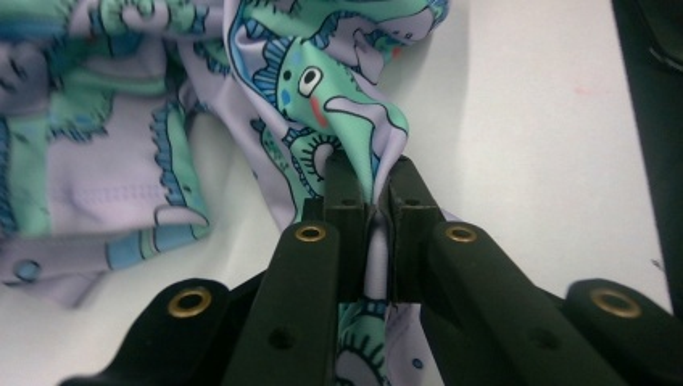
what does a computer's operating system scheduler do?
it decides which tasks get to run on the processor and when.

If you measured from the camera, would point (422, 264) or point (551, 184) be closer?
Point (422, 264)

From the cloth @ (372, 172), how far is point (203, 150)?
Approx. 3.5 inches

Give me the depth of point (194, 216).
Approx. 5.2 inches

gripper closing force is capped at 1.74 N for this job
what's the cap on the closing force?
1.74 N

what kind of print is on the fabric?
it has cartoon creatures in green and blue with dark outlines on a pale lilac background.

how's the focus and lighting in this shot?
a bit soft and dim

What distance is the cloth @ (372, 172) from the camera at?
Approx. 3.9 inches

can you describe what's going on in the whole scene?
a black two-fingered gripper is pinching a bunched-up piece of lilac and green printed fabric. the fabric is lying on a white surface, with a dark area beyond its right edge.

